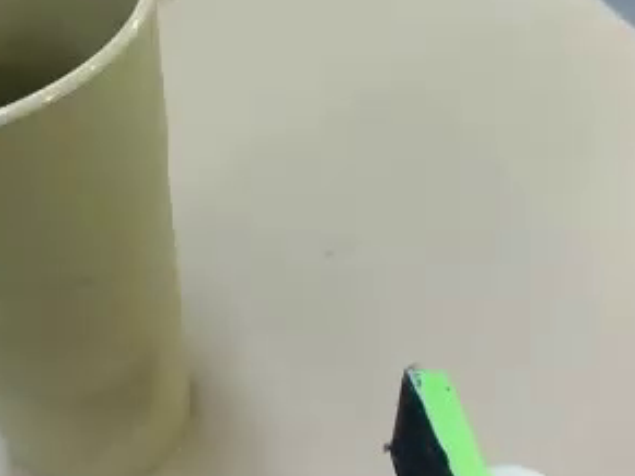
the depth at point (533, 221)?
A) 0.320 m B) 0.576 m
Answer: A
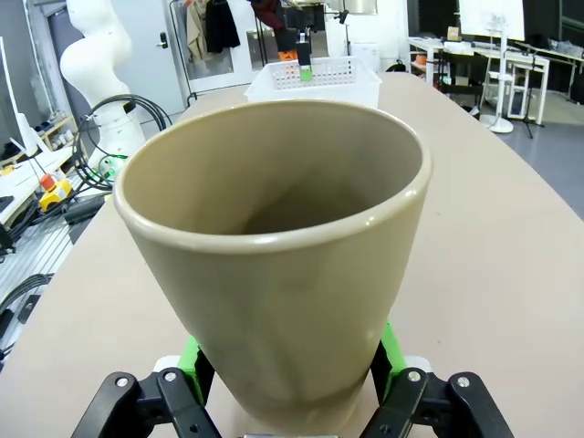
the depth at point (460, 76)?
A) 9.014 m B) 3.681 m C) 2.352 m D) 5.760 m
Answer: C
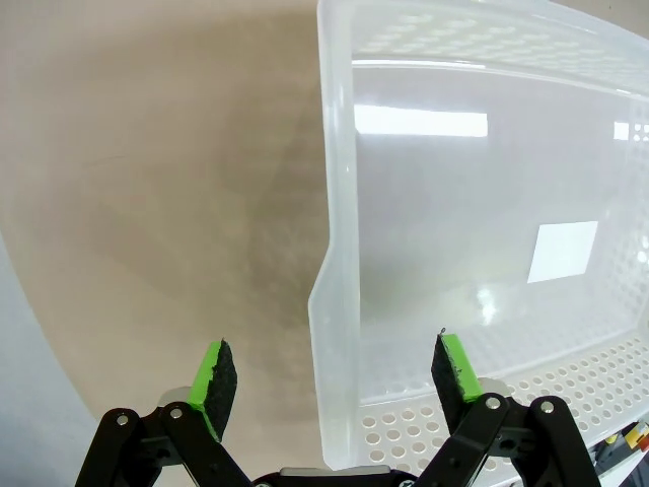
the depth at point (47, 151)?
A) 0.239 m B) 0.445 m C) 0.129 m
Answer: C
